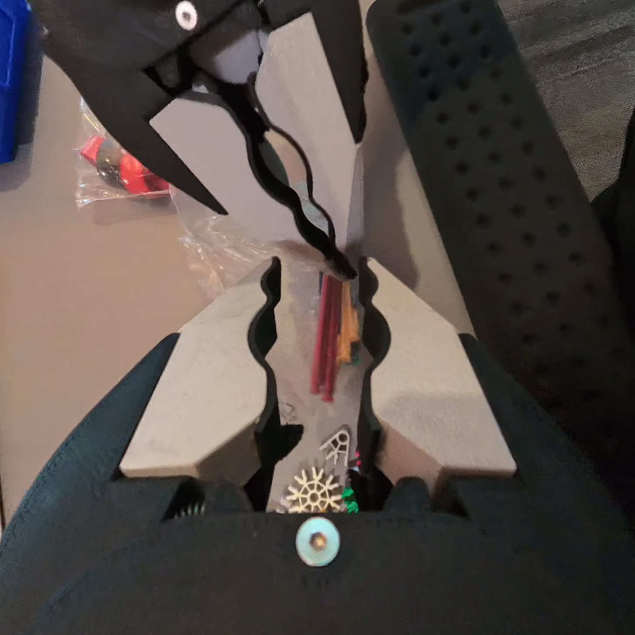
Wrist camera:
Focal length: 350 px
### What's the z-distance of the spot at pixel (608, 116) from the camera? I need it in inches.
46.4 inches, roughly.

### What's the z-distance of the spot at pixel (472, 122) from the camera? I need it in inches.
9.9 inches, roughly.

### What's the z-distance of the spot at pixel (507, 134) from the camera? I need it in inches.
9.7 inches, roughly.

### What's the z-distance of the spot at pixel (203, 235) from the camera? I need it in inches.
11.8 inches, roughly.

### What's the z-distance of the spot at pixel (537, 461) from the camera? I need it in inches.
2.5 inches, roughly.

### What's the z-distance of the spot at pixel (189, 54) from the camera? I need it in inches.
4.4 inches, roughly.

